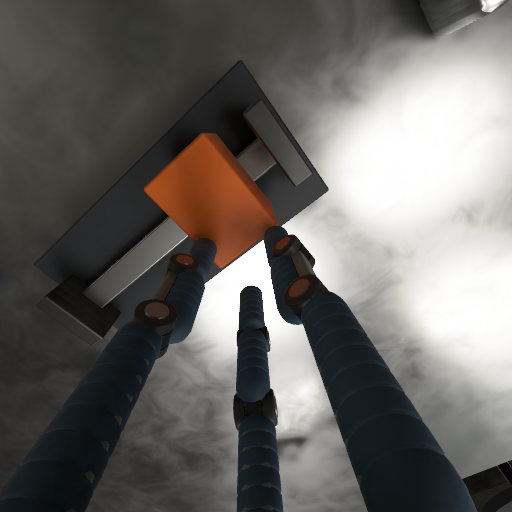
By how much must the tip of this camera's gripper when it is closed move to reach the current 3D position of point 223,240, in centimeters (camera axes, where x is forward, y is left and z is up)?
(0.6, 1.3, 1.9)

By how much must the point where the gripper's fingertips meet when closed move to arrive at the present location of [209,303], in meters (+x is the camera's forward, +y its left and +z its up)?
(0.187, 0.054, -0.054)

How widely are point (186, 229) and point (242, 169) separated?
6.3cm

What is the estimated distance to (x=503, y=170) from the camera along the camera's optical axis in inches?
11.42

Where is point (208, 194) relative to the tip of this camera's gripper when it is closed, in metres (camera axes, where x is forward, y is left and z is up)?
(-0.006, 0.021, 0.046)

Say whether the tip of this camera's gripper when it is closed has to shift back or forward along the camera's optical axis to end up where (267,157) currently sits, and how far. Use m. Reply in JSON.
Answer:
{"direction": "forward", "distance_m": 0.039}

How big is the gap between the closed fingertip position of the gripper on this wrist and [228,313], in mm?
208

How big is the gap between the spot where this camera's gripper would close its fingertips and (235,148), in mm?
107

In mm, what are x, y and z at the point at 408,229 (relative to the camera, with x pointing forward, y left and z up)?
(316, -181, 31)

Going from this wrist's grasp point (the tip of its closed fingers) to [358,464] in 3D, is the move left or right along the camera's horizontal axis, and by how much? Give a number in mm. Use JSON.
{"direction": "right", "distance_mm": 25}

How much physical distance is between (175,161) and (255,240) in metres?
0.07

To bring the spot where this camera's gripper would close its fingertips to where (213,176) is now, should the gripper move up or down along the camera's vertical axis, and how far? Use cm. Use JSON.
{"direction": "up", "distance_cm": 5.5}

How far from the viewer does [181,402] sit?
0.43 metres

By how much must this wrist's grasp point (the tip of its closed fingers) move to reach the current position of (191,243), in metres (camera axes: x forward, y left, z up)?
(0.081, 0.052, 0.020)

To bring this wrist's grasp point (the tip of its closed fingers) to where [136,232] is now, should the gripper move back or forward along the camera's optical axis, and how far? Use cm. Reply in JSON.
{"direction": "forward", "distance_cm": 7.6}

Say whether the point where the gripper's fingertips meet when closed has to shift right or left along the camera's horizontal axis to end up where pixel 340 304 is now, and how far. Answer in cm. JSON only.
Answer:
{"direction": "right", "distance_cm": 3.3}

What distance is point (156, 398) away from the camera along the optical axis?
427 mm

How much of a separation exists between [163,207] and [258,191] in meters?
0.07

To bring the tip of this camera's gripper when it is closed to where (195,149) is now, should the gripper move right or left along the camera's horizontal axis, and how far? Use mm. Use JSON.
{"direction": "left", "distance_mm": 26}

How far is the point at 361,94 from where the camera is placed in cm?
25.7
